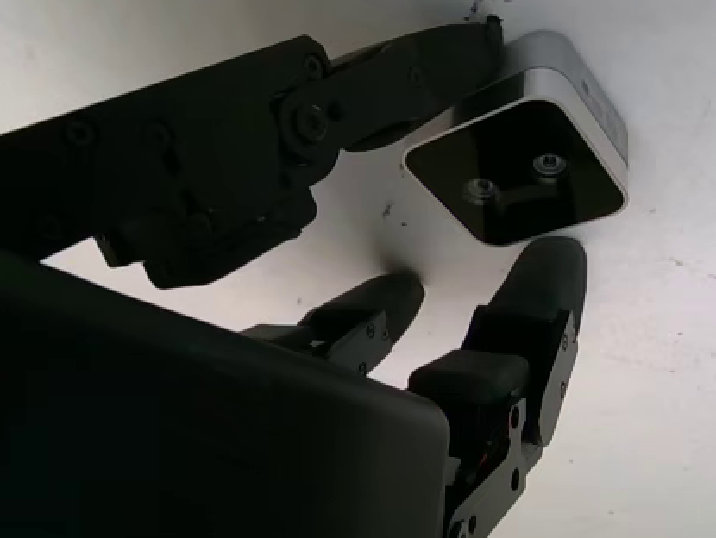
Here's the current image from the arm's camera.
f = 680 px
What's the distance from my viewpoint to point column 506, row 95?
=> 0.127 meters
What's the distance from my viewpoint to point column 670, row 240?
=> 0.162 meters
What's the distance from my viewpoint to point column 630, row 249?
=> 0.167 meters
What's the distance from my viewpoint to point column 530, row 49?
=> 0.128 meters
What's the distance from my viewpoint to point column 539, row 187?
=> 0.145 meters
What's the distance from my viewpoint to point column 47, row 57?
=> 0.166 meters
